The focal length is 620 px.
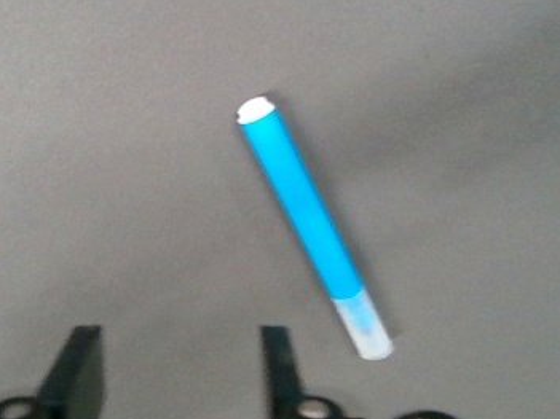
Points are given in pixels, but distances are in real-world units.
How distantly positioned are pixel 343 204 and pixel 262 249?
42 millimetres

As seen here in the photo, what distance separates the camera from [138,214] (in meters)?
0.278

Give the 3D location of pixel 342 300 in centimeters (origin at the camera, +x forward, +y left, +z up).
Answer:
(29.4, -2.8, -4.1)

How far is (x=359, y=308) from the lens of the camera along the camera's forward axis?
0.980 feet

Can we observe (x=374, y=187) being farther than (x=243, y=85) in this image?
Yes

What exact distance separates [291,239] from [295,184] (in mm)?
32

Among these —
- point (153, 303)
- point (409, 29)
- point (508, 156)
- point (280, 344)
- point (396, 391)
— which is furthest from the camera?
point (396, 391)

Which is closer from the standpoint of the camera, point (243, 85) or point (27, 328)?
point (243, 85)

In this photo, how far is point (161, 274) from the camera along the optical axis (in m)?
0.291

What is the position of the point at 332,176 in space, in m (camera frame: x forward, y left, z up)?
(0.276, -0.023, 0.015)

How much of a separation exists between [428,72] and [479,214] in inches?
2.75

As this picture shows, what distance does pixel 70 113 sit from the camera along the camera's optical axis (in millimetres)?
258

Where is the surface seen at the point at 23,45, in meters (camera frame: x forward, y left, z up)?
(0.245, 0.108, 0.069)

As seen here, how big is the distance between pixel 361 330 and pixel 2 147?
187 millimetres

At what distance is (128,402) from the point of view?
1.048 ft

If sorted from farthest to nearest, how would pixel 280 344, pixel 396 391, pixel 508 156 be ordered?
pixel 396 391
pixel 508 156
pixel 280 344

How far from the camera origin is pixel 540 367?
12.64 inches

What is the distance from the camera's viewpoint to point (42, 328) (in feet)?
0.984

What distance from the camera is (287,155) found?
0.261 metres

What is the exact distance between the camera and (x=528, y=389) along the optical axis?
326 millimetres

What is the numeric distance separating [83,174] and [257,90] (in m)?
0.087

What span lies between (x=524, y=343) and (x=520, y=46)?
14.3cm

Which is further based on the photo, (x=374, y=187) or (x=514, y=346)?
(x=514, y=346)
